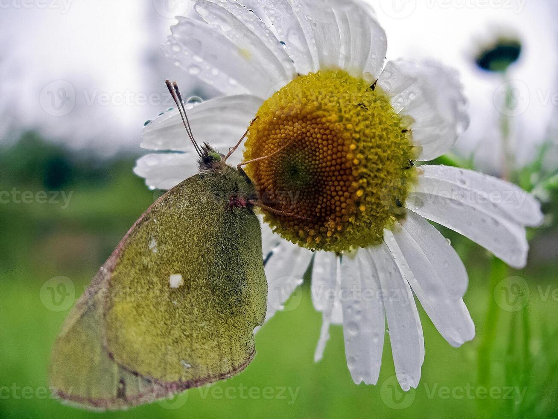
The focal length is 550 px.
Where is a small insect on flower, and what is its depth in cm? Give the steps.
Pixel: (170, 295)
Endpoints: (97, 406), (246, 176)
Size in the image = √((246 - 97)² + (406 - 176)²) = 274 px
Actual size ≈ 2.5 cm
Depth = focal length · actual size / size in the image = 550 · 2.5 / 274 = 5.0 cm
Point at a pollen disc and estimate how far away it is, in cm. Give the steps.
Pixel: (330, 160)
Endpoints: (311, 74), (348, 248)
Size in the image = √((348 - 311)² + (248 - 74)²) = 178 px
Actual size ≈ 1.6 cm
Depth = focal length · actual size / size in the image = 550 · 1.6 / 178 = 4.9 cm
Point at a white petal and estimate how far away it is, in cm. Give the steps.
Pixel: (399, 319)
Endpoints: (383, 243), (415, 387)
Size in the image = √((415 - 383)² + (387 - 243)²) = 148 px
Actual size ≈ 1.4 cm
Depth = focal length · actual size / size in the image = 550 · 1.4 / 148 = 5.2 cm
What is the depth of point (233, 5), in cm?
5.1
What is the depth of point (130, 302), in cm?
4.8
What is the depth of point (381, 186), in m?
0.05
